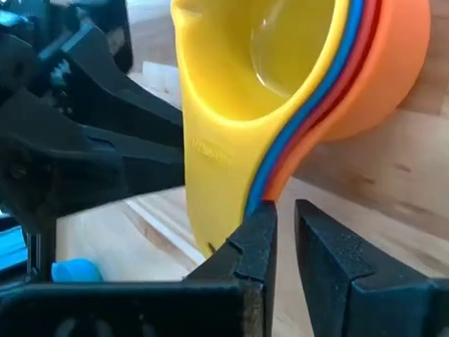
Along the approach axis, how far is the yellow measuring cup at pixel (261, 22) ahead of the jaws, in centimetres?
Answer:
5.2
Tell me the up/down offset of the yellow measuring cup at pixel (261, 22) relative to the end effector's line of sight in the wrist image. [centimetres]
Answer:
up by 6.1
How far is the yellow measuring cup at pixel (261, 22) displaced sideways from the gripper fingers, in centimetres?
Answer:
left by 0.9
